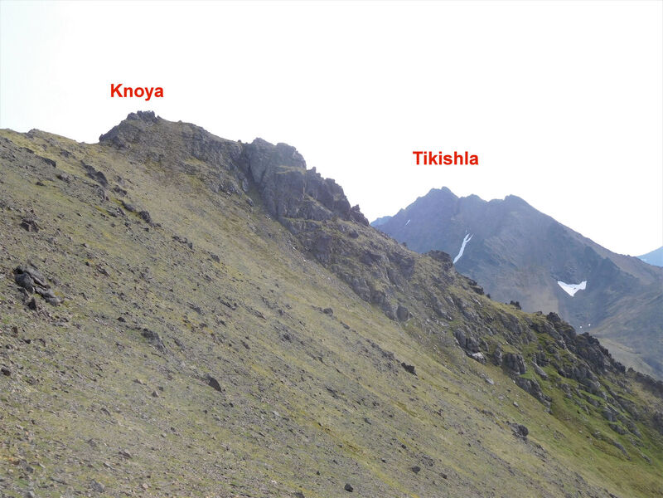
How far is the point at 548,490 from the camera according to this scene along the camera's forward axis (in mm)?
64625

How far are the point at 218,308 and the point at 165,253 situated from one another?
13243mm

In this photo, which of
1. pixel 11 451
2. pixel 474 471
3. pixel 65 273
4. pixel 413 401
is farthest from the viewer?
pixel 413 401

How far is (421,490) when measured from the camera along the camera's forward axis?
40250 millimetres

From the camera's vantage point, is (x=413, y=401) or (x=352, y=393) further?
(x=413, y=401)

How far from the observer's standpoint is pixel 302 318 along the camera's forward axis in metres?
73.9

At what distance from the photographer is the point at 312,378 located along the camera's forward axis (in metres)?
52.1

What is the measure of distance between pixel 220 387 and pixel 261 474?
412 inches

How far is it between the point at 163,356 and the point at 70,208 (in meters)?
30.4

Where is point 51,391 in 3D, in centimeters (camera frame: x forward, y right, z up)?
(2273, -1505, -765)

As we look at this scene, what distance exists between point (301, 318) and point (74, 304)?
43.6 metres

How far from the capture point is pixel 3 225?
3778cm

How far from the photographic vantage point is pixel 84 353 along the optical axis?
28.1m

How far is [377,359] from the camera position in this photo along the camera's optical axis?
76.6 meters

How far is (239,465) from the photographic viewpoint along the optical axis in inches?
1037

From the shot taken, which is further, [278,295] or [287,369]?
[278,295]

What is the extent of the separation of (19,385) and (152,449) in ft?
24.6

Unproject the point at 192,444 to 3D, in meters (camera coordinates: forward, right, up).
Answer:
(25.94, -8.52, -11.98)

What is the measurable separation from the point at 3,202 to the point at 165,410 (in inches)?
1177

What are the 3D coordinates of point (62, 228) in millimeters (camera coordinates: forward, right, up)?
(45781, -29146, 2201)

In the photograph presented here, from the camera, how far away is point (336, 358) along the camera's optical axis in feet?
212

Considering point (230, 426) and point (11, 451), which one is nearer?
point (11, 451)

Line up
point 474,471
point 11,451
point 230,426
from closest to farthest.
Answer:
point 11,451 < point 230,426 < point 474,471
